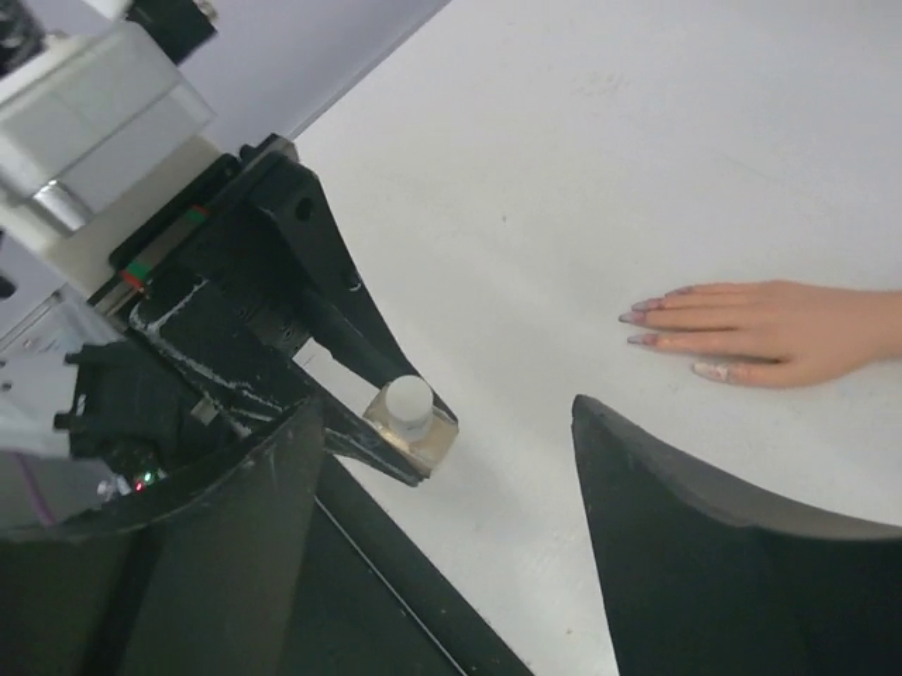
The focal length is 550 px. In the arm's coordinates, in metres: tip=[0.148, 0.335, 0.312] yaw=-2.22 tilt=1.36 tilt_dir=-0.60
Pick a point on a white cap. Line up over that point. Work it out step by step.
White cap: at (409, 395)
Going straight down, the gripper lands at: (544, 545)
Offset right in the image ≈ -0.018 m
Offset up in the image ≈ 0.014 m
Image right, in the arm's axes = (cos(yaw), sin(yaw)) = (cos(-2.22), sin(-2.22)) = (-0.605, -0.797)
Image up, in the arm's axes = (-sin(yaw), cos(yaw)) = (0.797, -0.605)
Move = offset right × image right + offset up × image up = -0.018 × (-0.605, -0.797) + 0.014 × (0.797, -0.605) = (0.022, 0.006) m
New position = tip + move = (0.148, 0.335) + (0.022, 0.006) = (0.170, 0.341) m
Length of the move = √(0.022² + 0.006²) = 0.023 m
Lined up to begin with (within 0.02 m)? 0.023 ≥ 0.02, so no
